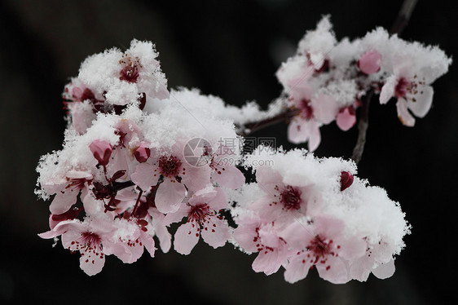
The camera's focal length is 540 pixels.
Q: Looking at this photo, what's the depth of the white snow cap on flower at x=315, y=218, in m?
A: About 0.151 m
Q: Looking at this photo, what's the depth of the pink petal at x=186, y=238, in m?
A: About 0.182 m
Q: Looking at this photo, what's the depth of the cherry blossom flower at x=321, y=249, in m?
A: About 0.153 m
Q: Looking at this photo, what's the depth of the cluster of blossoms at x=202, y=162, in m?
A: About 0.163 m
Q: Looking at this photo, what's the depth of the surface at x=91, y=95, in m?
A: About 0.195 m
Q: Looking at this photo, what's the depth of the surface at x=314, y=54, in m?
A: About 0.236 m
